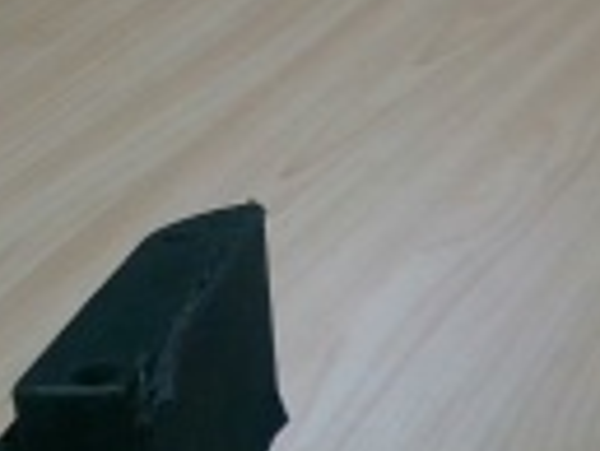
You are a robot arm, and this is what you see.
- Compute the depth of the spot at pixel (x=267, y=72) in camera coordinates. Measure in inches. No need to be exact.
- About 17 inches.
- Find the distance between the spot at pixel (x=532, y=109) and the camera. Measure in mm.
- About 388 millimetres.
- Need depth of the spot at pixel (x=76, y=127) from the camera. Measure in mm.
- About 414 millimetres.
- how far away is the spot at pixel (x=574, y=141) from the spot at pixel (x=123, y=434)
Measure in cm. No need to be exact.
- About 32 centimetres.
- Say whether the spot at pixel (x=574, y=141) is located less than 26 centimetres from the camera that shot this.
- No.
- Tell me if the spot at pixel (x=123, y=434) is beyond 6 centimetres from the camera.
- Yes.
